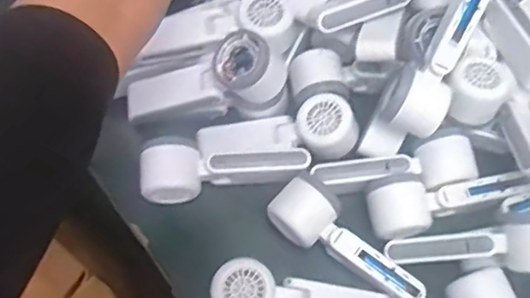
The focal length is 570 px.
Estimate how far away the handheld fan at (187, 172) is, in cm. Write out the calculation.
Edges: (139, 166), (308, 166)
Actual size ≈ 16.9 cm
Apparent size = 308 - 139 = 169 px
Depth = focal length × actual size / apparent size = 570 × 16.9 / 169 = 57.0 cm
